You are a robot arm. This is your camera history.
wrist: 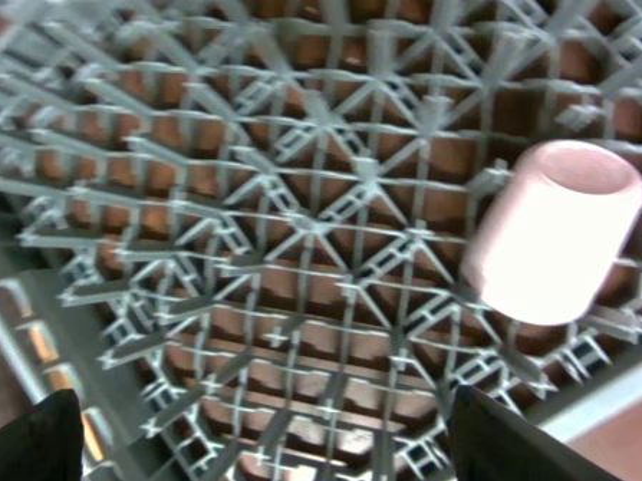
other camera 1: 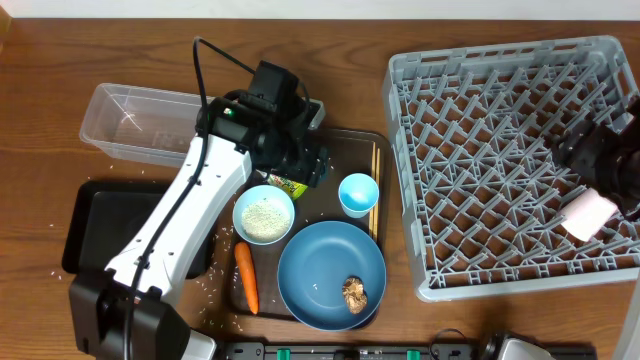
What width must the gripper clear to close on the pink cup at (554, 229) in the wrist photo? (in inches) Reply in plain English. To fit around the pink cup at (554, 229) in the wrist photo, the fingers should spread 2.8 inches.
